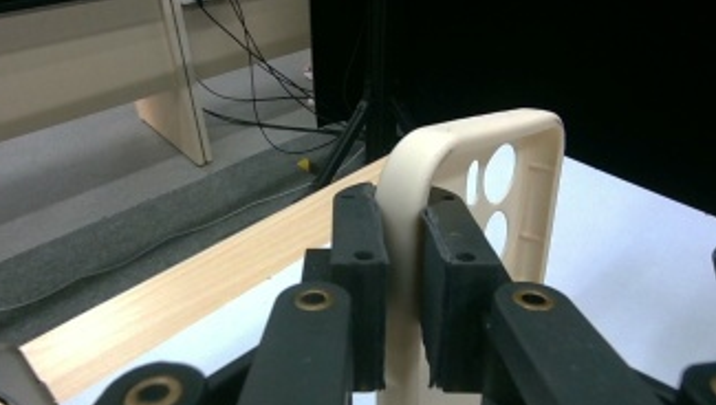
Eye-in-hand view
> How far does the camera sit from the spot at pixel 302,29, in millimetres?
1817 millimetres.
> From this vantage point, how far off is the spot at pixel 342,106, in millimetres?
1705 millimetres.
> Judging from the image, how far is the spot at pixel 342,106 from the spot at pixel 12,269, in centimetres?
116.1 centimetres.
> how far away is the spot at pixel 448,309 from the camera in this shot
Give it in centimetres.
8.0 centimetres.
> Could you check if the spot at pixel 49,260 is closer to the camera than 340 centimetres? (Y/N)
Y.
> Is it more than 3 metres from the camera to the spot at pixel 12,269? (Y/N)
N.
